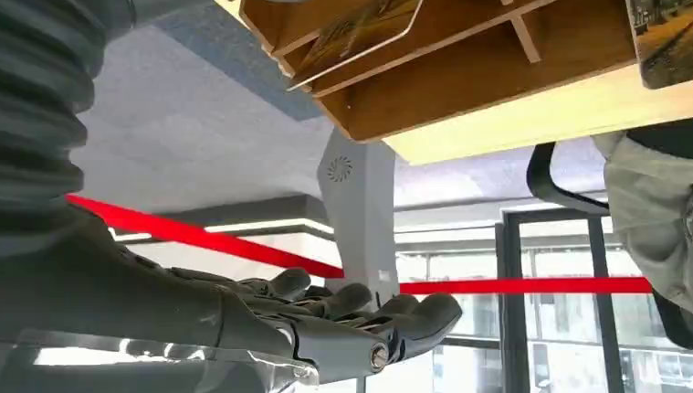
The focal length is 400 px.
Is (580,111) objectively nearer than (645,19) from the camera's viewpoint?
No

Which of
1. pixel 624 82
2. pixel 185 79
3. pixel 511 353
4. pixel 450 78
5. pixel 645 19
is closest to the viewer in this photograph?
pixel 645 19

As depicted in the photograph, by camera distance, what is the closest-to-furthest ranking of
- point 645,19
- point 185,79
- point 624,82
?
point 645,19, point 624,82, point 185,79

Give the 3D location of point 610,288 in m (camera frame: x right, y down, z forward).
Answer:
(0.755, 0.263, 1.118)

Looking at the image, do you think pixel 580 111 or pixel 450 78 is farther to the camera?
pixel 580 111

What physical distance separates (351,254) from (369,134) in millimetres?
999

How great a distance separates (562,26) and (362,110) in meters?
0.097

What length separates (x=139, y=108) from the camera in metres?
2.198

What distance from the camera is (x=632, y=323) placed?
2.427 m

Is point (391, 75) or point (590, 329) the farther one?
point (590, 329)

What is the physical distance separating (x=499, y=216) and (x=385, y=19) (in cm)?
323.3

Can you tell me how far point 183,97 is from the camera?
205.6 centimetres

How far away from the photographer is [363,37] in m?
0.138

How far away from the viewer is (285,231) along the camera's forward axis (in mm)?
3731

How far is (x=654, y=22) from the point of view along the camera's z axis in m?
0.123

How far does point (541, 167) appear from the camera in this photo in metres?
0.867

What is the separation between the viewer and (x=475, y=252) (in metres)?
3.483

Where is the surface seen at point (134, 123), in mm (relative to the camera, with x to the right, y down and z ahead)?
(-1280, -439, 2376)

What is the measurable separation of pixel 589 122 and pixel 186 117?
221.8 cm

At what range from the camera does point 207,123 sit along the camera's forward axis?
7.615 feet

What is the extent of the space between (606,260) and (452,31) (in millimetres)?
3104

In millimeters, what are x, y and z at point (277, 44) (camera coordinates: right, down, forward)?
(-32, -71, 183)

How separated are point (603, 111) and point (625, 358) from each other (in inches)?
106.44
